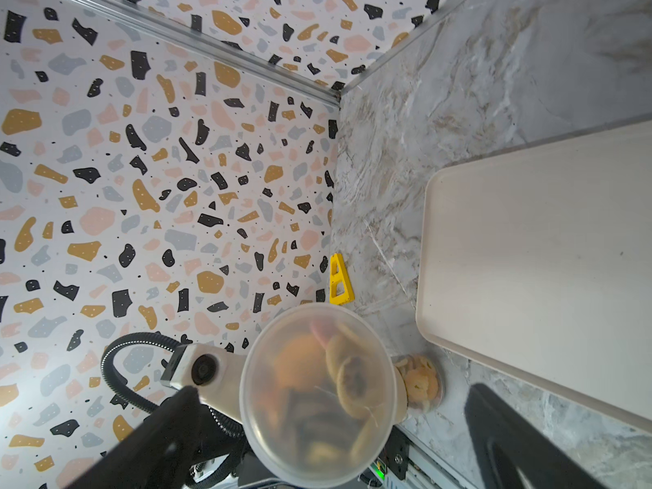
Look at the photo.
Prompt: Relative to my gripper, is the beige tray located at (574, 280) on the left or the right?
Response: right

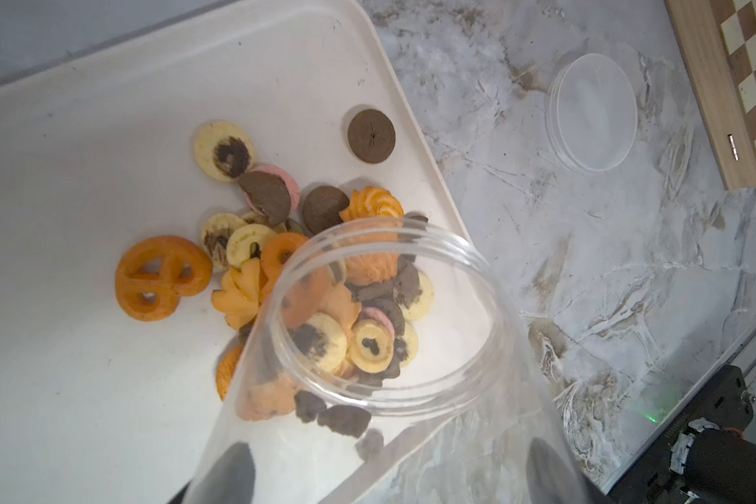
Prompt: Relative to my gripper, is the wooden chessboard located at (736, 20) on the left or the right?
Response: right

